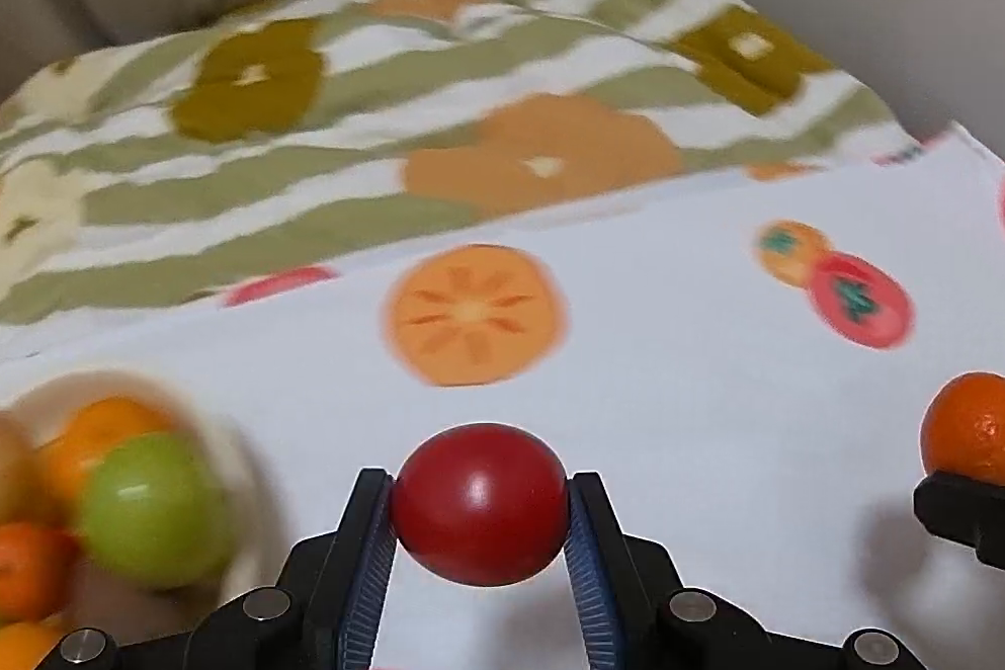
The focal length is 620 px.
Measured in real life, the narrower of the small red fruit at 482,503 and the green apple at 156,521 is the small red fruit.
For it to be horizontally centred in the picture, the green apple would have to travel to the right.
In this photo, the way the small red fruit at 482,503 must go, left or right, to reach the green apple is left.
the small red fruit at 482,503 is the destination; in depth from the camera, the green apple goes closer
